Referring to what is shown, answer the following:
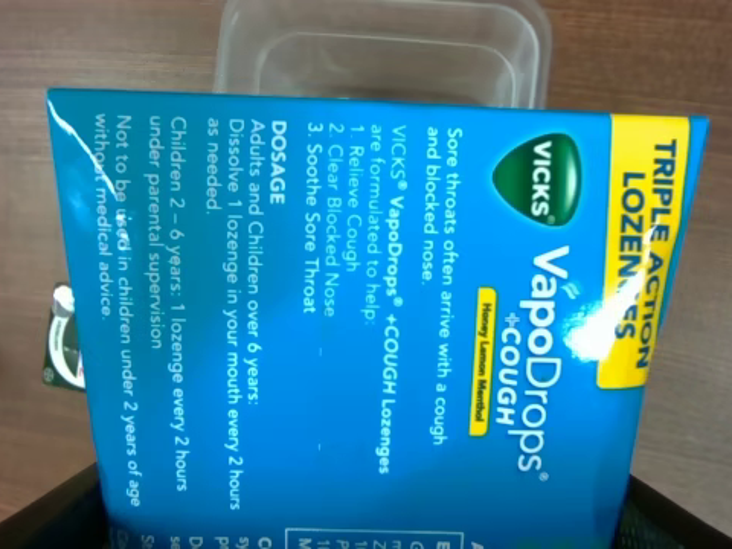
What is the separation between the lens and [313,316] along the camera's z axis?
0.204 ft

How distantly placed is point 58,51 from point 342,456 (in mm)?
364

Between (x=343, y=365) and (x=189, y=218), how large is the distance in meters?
0.03

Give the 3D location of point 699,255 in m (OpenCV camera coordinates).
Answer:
(0.189, -0.011, 0.278)

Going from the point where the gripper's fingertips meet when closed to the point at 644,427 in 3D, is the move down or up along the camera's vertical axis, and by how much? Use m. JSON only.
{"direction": "down", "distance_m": 0.055}

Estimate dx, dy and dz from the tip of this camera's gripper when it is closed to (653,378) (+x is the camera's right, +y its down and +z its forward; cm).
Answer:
(16.6, 2.6, 18.9)

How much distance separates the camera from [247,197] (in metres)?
0.06

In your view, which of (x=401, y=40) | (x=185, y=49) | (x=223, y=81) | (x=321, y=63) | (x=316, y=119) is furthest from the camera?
(x=185, y=49)

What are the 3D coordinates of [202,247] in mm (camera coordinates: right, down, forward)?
(-20, -3, 60)

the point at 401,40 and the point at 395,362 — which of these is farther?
the point at 401,40

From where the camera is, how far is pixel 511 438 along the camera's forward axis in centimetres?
6.6

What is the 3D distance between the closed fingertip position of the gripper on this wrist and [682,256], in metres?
0.26

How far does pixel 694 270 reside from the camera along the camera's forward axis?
27.8 centimetres

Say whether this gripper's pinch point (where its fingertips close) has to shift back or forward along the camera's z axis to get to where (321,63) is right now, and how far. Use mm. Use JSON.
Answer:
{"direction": "forward", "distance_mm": 174}

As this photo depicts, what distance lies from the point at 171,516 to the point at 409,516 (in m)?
0.03

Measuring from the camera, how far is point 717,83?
0.893ft

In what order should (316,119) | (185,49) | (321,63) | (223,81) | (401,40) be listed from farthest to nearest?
(185,49)
(321,63)
(401,40)
(223,81)
(316,119)

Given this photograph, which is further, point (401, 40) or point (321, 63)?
point (321, 63)

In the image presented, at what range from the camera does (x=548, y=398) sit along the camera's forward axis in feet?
0.21

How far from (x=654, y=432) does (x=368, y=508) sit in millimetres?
282

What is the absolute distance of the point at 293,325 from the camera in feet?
0.20

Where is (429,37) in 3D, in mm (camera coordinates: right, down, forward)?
(28, -105, 217)

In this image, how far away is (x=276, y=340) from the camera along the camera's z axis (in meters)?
0.06

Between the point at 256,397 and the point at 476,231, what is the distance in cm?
3.5

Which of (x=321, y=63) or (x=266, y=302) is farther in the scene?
(x=321, y=63)

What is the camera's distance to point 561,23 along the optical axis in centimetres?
28.1
